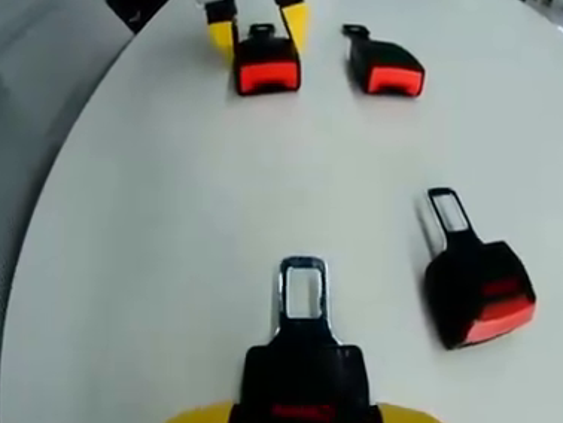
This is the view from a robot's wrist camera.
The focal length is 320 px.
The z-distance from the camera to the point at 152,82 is 0.271 m.
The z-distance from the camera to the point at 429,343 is 0.130 m.
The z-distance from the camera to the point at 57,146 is 0.256 m.
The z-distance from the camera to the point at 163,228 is 0.173 m.
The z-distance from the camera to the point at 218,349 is 0.134 m.
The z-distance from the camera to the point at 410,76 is 0.215 m.
